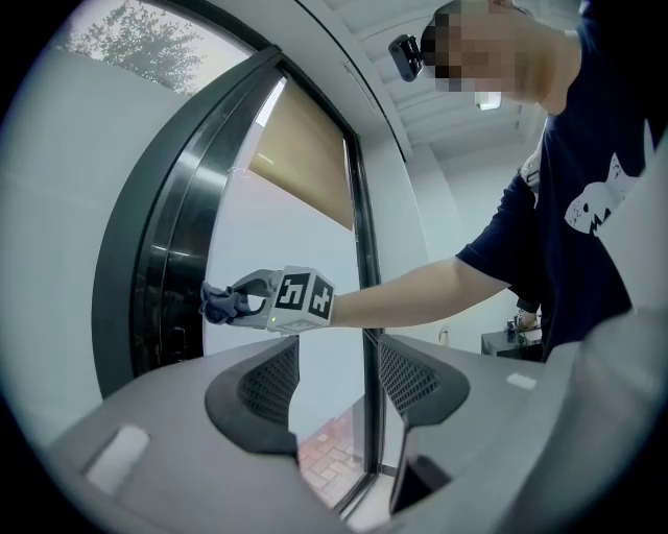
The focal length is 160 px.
Pixel (232, 251) further away than pixel (355, 275)? Yes or no?
No
Along the viewing direction, how far away is pixel (211, 171)?
10.9 inches
Can you tell how far pixel (370, 177) is from the camera?
40.5 inches
the depth at pixel (315, 272)?
8.0 inches
